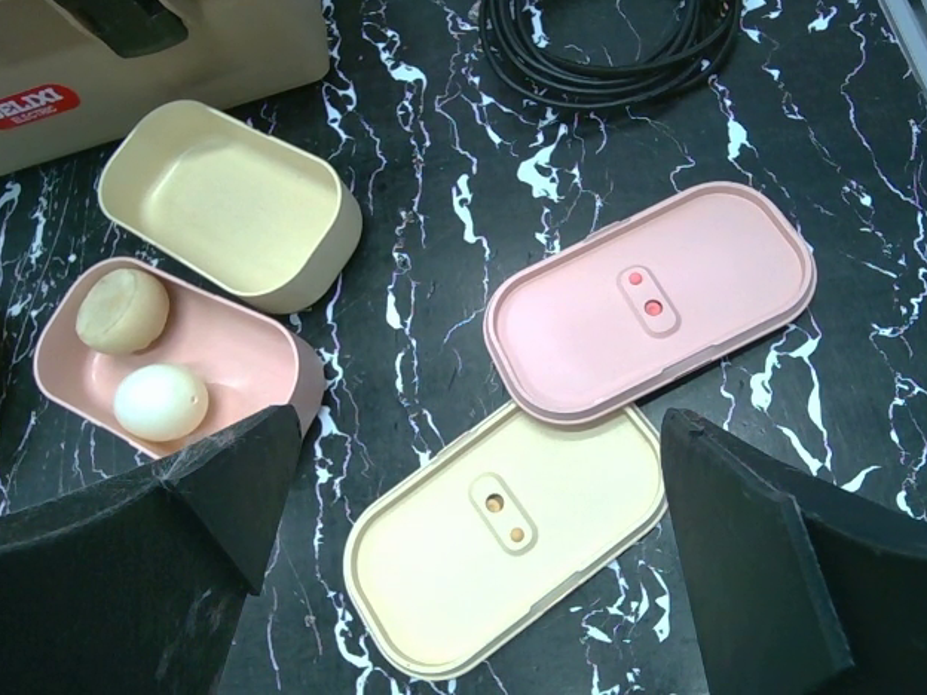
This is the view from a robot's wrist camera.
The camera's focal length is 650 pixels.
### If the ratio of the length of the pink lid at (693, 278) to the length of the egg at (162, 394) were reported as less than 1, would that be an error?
yes

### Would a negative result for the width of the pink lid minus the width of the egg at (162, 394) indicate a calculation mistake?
yes

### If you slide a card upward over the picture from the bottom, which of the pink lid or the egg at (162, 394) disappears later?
the pink lid

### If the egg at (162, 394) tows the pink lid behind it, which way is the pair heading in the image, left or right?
left

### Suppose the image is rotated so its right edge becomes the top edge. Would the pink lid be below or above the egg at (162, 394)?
above

